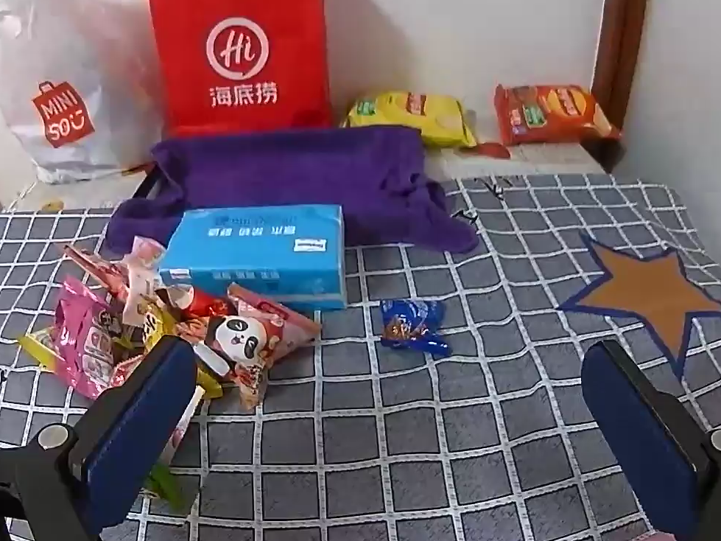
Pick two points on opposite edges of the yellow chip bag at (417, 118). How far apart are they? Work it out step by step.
Physical size: about 16.8 cm
Edge pixels: (349, 111), (466, 124)
Apparent size = sqrt((466 - 349)^2 + (124 - 111)^2) = 118 px
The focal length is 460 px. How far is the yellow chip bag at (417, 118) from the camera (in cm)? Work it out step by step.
Distance = focal length * physical size / apparent size = 460 * 16.8 / 118 = 65.5 cm
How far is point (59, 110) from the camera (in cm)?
50.5
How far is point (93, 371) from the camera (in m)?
0.27
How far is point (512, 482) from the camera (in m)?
0.25
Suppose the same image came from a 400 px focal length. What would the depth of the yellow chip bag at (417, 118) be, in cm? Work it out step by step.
Distance = focal length * physical size / apparent size = 400 * 16.8 / 118 = 56.9 cm
